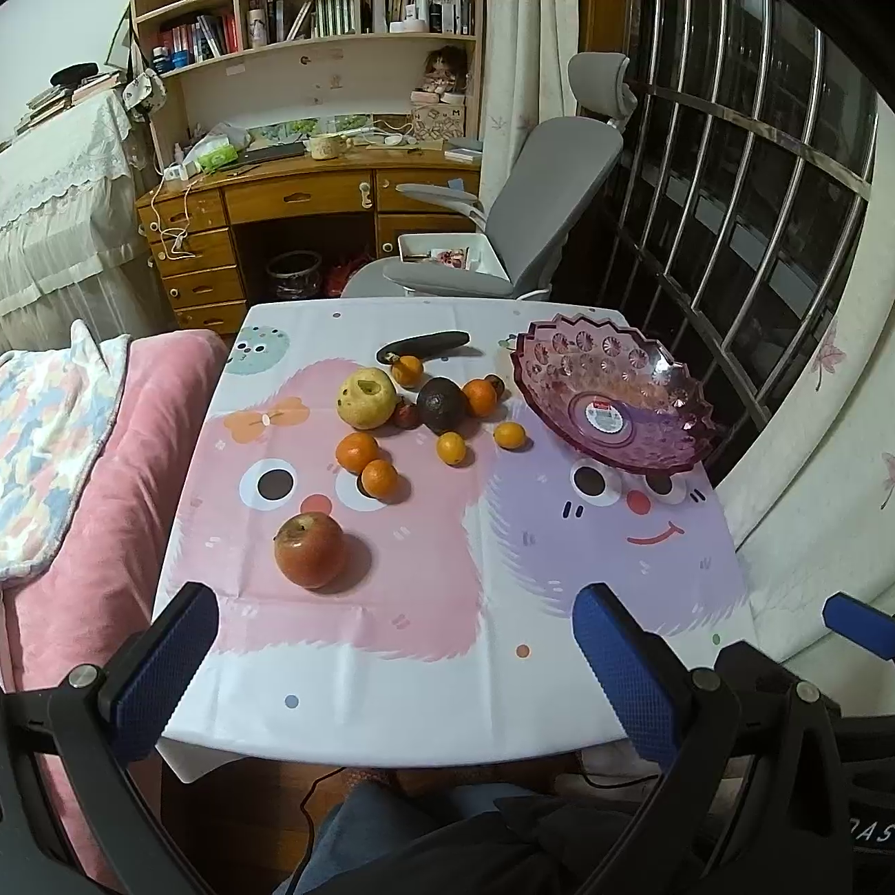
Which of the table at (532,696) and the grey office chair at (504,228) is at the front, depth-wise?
table
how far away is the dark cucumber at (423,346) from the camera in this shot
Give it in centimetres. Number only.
56
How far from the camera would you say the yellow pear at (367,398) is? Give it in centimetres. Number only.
47
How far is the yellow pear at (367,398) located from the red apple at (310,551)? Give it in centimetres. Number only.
19
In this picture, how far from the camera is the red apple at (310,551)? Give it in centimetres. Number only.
36
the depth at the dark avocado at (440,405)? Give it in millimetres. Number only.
464
